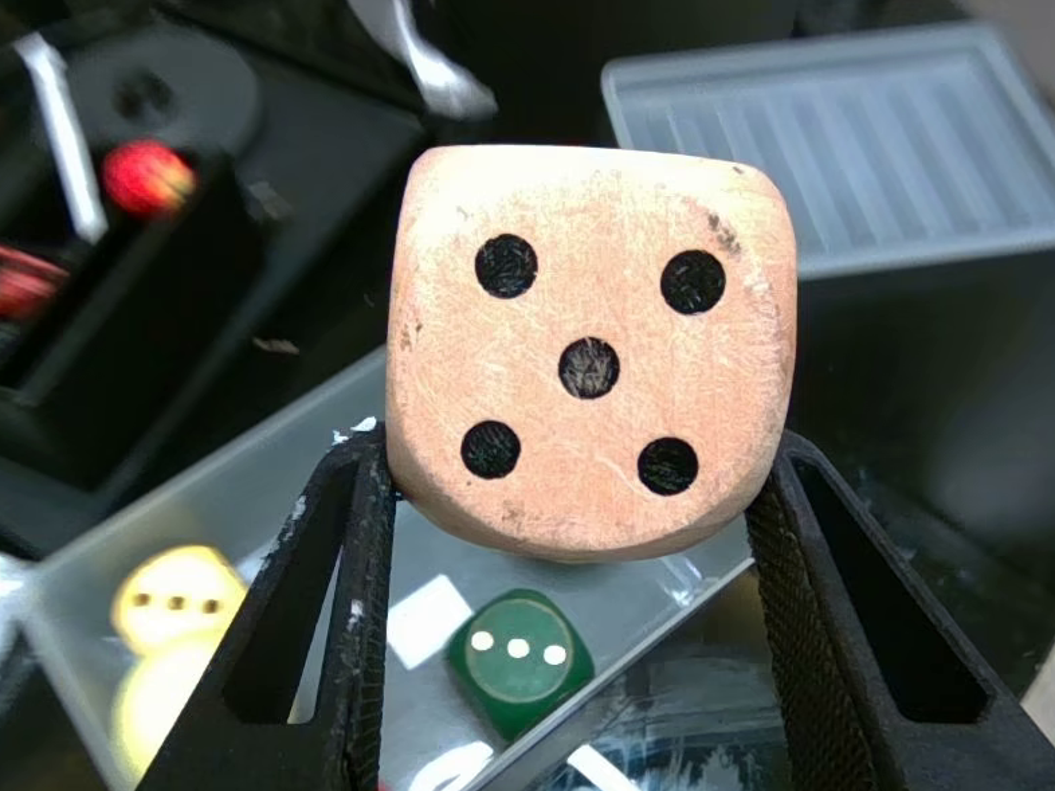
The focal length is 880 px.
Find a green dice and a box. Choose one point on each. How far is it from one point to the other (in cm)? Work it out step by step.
Green dice: pixel (518, 662), depth ≈ 34.7 cm
Box: pixel (263, 494), depth ≈ 39.6 cm
Gap in the image plane ≈ 13.2 cm
Depth gap = 39.6 − 34.7 = 4.9 cm
Straight-line distance = √(gap in the image plane² + depth gap²) = √(13.2² + 4.9²) = 14.1 cm
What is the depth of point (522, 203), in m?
0.110
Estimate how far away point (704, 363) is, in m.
0.108
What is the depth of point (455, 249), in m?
0.111
